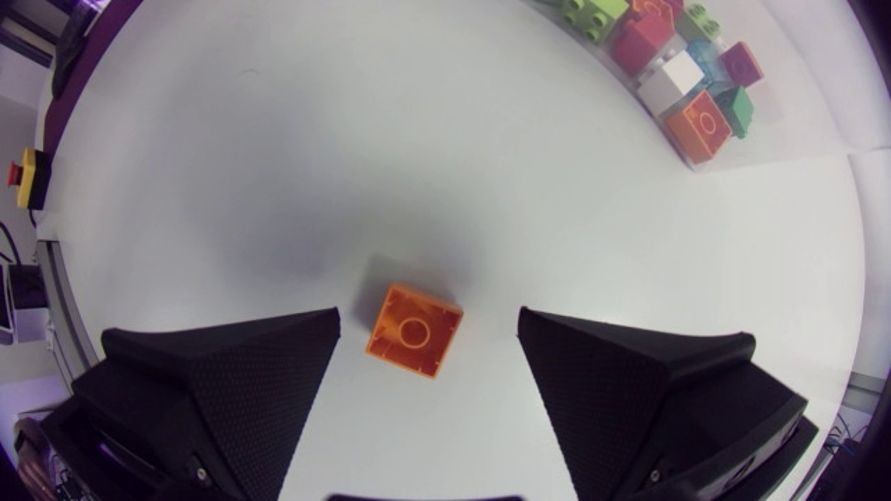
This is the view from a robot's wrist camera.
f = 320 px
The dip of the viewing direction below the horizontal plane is 89°.
